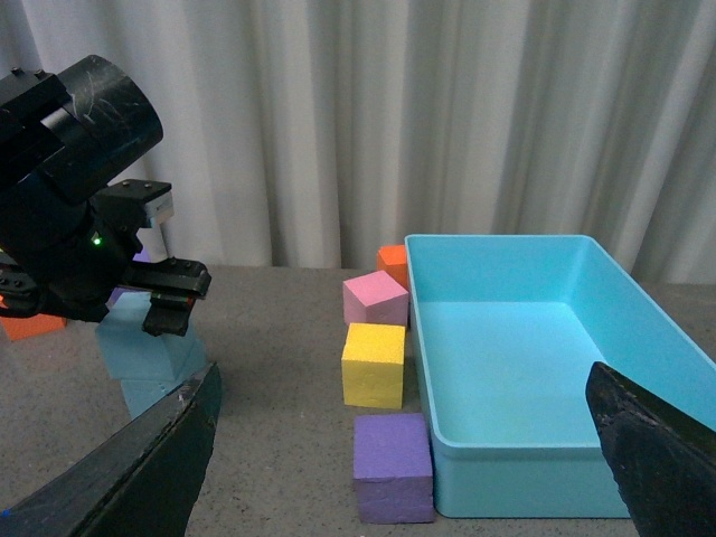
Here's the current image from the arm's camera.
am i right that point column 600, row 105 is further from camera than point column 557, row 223 nope
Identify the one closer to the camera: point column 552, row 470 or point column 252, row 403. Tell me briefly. Point column 552, row 470, it seems.
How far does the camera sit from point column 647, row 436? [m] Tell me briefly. About 0.081 metres from the camera.
